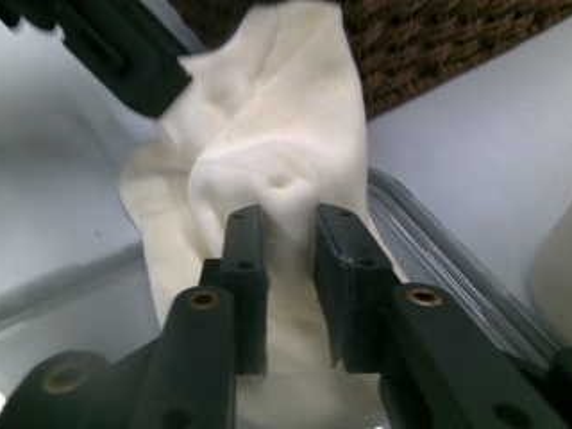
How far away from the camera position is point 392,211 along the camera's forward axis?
0.507 ft

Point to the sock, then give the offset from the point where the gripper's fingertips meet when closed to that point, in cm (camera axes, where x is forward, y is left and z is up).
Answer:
(279,134), offset (-0.4, 0.2, 2.9)

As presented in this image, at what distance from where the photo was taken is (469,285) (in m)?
0.135

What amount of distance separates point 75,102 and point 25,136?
0.108ft

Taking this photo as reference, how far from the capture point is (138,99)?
5.01 inches

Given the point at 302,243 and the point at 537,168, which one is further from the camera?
the point at 537,168

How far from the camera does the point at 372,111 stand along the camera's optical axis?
181mm

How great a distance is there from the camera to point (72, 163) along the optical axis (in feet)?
0.594

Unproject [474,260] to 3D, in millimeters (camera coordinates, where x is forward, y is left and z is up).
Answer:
(140, -65, -16)

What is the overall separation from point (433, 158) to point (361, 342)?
0.398ft

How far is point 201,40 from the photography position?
0.227m

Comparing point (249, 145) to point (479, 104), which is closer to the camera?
point (249, 145)

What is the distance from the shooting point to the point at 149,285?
0.139 meters

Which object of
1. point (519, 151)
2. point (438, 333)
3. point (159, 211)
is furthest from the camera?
point (519, 151)

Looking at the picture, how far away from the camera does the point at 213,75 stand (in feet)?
0.399

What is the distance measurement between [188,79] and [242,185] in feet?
0.135

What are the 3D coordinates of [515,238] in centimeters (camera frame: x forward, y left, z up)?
(14.7, -8.3, -0.9)

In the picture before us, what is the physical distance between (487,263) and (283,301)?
82 millimetres
